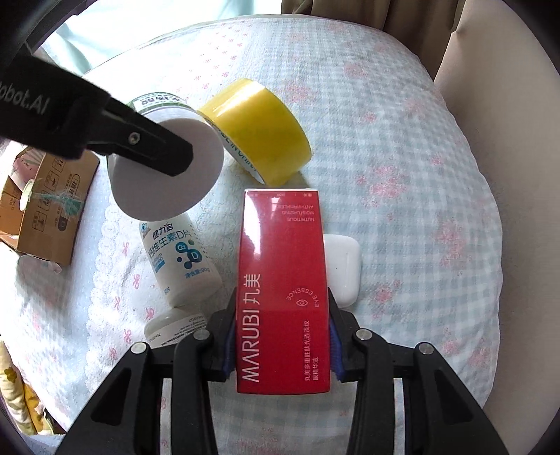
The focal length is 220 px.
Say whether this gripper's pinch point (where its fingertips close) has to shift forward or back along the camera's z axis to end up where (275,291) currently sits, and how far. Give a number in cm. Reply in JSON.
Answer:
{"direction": "back", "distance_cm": 3.8}

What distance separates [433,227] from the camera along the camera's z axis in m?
0.180

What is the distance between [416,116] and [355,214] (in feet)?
0.637

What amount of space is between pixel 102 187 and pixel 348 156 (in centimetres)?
31.6

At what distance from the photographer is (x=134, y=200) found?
0.294ft

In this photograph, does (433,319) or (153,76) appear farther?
(153,76)

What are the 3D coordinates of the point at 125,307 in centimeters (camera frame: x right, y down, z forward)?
(-16.5, 7.1, 17.6)

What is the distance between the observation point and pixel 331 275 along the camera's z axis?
0.544 ft

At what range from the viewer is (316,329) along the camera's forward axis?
84mm

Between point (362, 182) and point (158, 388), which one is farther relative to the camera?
point (362, 182)

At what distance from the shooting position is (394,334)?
16.0 cm

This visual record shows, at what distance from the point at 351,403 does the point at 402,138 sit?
0.286 metres

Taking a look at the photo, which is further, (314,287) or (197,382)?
(314,287)

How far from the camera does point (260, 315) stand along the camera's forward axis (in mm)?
87

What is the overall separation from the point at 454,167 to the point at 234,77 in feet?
1.085

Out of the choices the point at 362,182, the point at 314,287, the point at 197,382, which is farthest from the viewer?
the point at 362,182

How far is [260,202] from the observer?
111mm

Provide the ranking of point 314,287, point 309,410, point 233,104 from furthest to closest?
point 309,410
point 233,104
point 314,287

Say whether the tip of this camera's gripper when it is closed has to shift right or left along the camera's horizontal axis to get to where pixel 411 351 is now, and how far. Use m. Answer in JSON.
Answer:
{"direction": "right", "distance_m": 0.052}

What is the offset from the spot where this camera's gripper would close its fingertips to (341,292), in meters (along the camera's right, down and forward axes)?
(0.047, 0.004, 0.032)

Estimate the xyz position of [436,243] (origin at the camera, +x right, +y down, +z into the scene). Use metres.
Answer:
(0.158, 0.003, 0.176)

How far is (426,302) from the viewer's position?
0.164 m

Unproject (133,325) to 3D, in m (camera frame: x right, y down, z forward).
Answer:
(-0.152, 0.088, 0.170)

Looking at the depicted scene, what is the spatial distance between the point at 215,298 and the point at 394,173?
0.215 meters

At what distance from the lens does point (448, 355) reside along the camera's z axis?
0.144 meters

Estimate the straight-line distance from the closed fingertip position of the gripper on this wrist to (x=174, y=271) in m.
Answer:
0.079

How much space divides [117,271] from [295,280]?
21.0 cm
